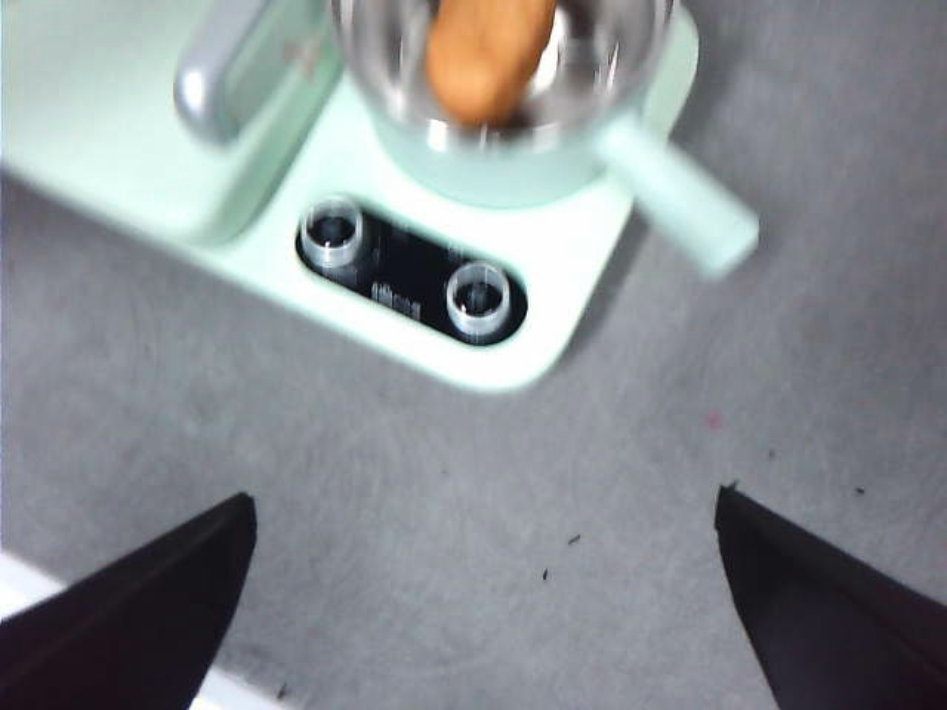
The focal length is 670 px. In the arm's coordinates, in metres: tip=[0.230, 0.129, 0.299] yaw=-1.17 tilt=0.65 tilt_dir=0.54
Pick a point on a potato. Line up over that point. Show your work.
Potato: at (487, 56)
Going straight down, the gripper lands at: (529, 529)
Gap right in the image: about -0.014 m
Gap up in the image: about 0.201 m
Image right, in the arm's axes = (cos(yaw), sin(yaw)) = (cos(-1.17), sin(-1.17)) = (0.390, -0.921)
Image up, in the arm's axes = (-sin(yaw), cos(yaw)) = (0.921, 0.390)
Move = gap right * image right + gap up * image up = -0.014 * (0.390, -0.921) + 0.201 * (0.921, 0.390) = (0.180, 0.091) m
New position = tip + move = (0.230, 0.129) + (0.180, 0.091) = (0.410, 0.220) m
Length of the move = sqrt(0.180^2 + 0.091^2) = 0.202 m
Lined up before moving (within 0.02 m)? 0.202 >= 0.02, so no
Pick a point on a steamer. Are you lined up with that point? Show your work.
Steamer: at (511, 148)
Going straight down, the gripper lands at: (529, 529)
Gap right in the image: about -0.003 m
Gap up in the image: about 0.159 m
Image right, in the arm's axes = (cos(yaw), sin(yaw)) = (cos(-1.17), sin(-1.17)) = (0.390, -0.921)
Image up, in the arm's axes = (-sin(yaw), cos(yaw)) = (0.921, 0.390)
Move = gap right * image right + gap up * image up = -0.003 * (0.390, -0.921) + 0.159 * (0.921, 0.390) = (0.145, 0.065) m
New position = tip + move = (0.230, 0.129) + (0.145, 0.065) = (0.375, 0.194) m
Length of the move = sqrt(0.145^2 + 0.065^2) = 0.159 m
Lined up (within 0.02 m)? 0.159 >= 0.02, so no
